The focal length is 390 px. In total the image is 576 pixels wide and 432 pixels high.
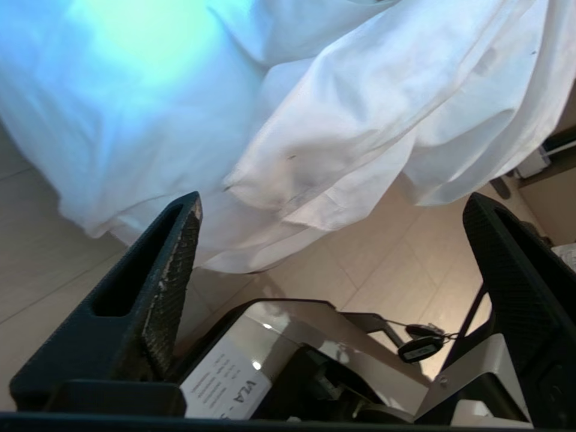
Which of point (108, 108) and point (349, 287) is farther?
point (349, 287)

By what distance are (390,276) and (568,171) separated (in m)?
0.91

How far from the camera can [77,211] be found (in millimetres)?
332

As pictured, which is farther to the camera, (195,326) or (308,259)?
(308,259)

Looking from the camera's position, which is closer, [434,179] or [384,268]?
[434,179]

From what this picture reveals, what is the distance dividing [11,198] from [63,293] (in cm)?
17.2

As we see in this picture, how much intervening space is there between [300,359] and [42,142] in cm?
40.7

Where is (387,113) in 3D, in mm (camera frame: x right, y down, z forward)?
(39, -40, 151)

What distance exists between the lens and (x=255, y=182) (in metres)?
0.14

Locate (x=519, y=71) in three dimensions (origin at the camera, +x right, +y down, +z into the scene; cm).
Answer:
(15.3, -9.5, 25.2)

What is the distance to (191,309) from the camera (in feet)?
2.41

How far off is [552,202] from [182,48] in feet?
5.63

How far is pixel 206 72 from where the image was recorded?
0.23 meters

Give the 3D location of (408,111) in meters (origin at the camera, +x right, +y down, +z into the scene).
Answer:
(0.050, -0.043, 0.161)

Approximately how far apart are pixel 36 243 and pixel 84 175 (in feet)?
1.42

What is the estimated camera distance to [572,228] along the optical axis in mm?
1519

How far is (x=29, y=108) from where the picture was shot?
0.30 meters

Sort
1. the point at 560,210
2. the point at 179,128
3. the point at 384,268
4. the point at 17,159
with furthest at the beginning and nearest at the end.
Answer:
1. the point at 560,210
2. the point at 384,268
3. the point at 17,159
4. the point at 179,128

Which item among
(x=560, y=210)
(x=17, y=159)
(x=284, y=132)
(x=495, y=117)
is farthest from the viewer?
(x=560, y=210)

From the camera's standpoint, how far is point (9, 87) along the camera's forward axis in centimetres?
30.2

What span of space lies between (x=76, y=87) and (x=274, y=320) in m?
0.39

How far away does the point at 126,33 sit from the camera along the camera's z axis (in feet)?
0.76

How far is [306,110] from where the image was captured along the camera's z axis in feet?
0.45
